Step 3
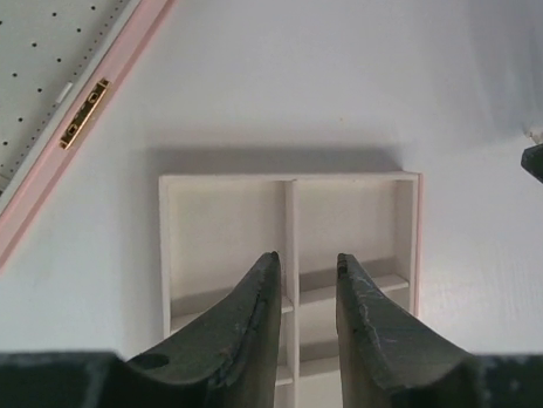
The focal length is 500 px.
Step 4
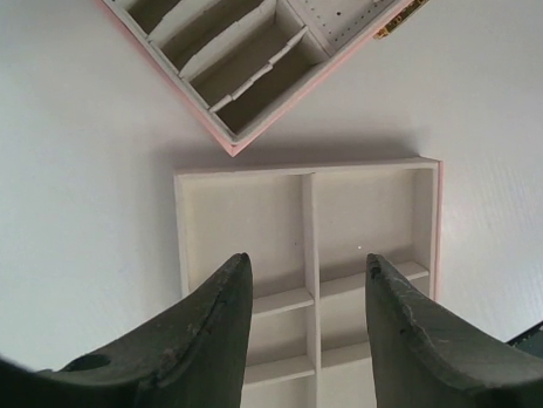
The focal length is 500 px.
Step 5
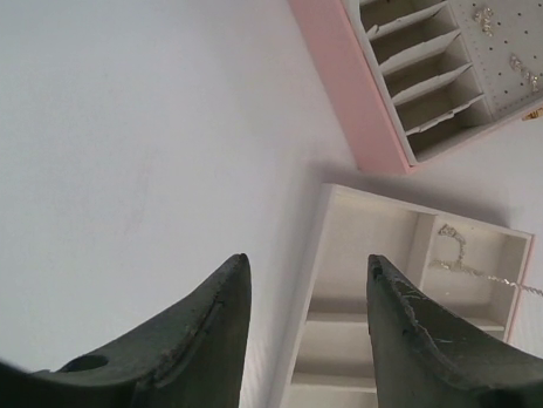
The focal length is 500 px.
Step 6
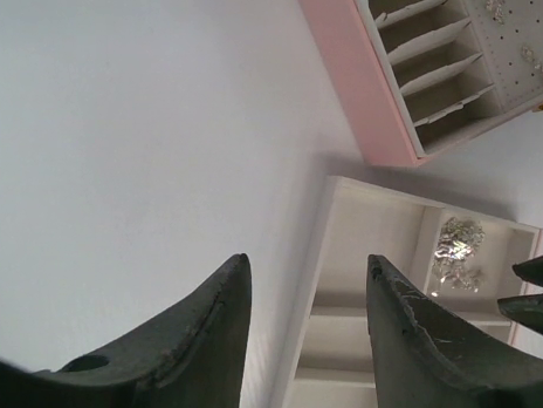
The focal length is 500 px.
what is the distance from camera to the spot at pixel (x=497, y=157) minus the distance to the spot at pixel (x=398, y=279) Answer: About 26.2 cm.
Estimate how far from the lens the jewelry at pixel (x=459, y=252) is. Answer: Somewhere near 37.5 cm.
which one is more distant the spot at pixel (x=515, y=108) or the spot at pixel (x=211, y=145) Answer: The spot at pixel (x=211, y=145), it's more distant.
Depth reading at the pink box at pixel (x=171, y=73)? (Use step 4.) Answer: Roughly 22.5 cm from the viewpoint.
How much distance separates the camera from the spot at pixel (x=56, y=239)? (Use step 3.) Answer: The spot at pixel (x=56, y=239) sits about 31.9 cm away.
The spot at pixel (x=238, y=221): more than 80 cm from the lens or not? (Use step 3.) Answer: No
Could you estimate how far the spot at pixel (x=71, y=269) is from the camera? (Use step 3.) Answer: 32.2 cm from the camera.
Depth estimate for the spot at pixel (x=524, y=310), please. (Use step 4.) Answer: The camera is 38.7 cm from the spot at pixel (x=524, y=310).
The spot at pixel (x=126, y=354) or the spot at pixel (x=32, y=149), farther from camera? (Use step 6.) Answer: the spot at pixel (x=32, y=149)
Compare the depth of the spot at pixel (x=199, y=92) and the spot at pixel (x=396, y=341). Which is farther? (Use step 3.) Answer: Looks like the spot at pixel (x=199, y=92).
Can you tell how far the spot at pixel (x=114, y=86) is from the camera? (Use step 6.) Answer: The depth is 32.4 cm.
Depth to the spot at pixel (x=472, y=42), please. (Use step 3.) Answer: Its depth is about 35.1 cm.
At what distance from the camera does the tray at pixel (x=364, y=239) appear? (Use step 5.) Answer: 36.7 cm from the camera.
